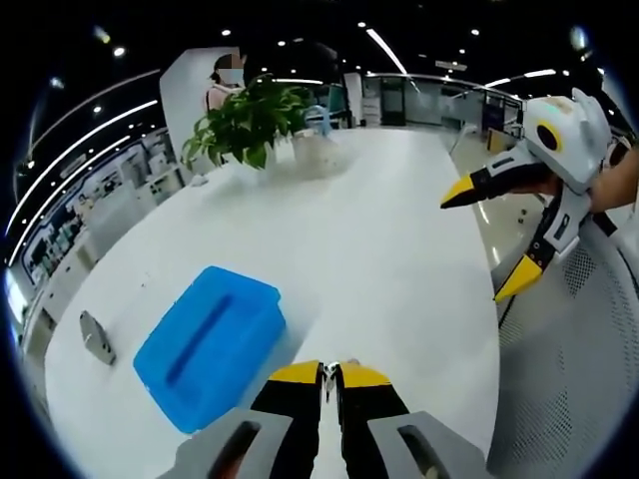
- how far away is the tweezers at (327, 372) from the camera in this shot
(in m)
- 0.10 m
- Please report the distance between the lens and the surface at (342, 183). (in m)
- 0.52 m
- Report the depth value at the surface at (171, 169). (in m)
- 2.01 m
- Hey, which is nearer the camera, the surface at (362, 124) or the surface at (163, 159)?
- The surface at (163, 159)
